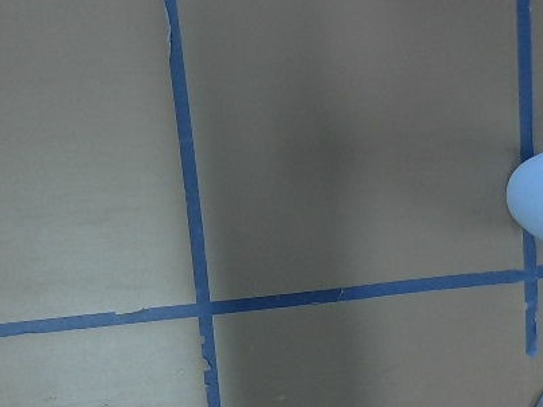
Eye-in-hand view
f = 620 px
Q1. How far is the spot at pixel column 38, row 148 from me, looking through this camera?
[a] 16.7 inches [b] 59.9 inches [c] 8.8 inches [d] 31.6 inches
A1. [a] 16.7 inches

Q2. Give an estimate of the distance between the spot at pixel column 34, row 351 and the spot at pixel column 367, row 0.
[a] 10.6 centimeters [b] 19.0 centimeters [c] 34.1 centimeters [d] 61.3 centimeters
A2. [c] 34.1 centimeters

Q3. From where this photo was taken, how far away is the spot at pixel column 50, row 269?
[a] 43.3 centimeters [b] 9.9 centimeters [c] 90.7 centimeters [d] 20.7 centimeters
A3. [a] 43.3 centimeters

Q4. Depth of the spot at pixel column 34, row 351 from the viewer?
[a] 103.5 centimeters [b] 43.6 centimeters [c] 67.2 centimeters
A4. [b] 43.6 centimeters

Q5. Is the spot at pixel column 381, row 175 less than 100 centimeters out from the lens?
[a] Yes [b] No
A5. [a] Yes

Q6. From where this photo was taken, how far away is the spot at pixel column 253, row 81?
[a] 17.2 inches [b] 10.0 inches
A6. [a] 17.2 inches

